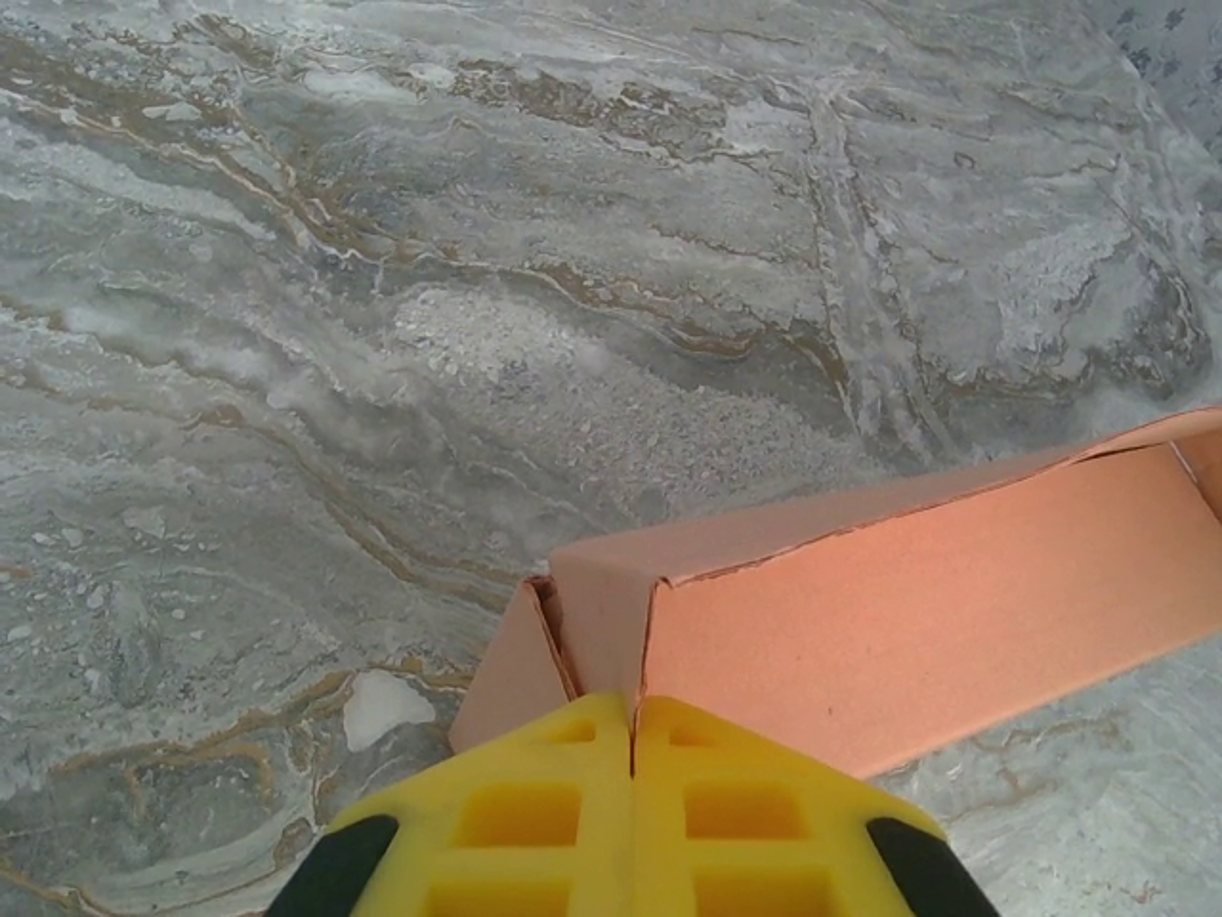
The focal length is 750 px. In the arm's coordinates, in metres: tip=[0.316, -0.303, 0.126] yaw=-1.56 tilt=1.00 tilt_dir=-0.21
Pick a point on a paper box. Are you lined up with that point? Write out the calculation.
Paper box: pixel (871, 625)
Where the gripper would land if lowered vertically: (483, 809)
Offset right in the image ≈ 0.048 m
Offset up in the image ≈ 0.022 m
Image right, in the arm's axes = (cos(yaw), sin(yaw)) = (cos(-1.56), sin(-1.56)) = (0.011, -1.000)
Image up, in the arm's axes = (-sin(yaw), cos(yaw)) = (1.000, 0.011)
Move = offset right × image right + offset up × image up = 0.048 × (0.011, -1.000) + 0.022 × (1.000, 0.011) = (0.023, -0.048) m
New position = tip + move = (0.316, -0.303) + (0.023, -0.048) = (0.339, -0.351) m
Length of the move = √(0.023² + (-0.048)²) = 0.053 m
Lined up (within 0.02 m)? 0.053 ≥ 0.02, so no
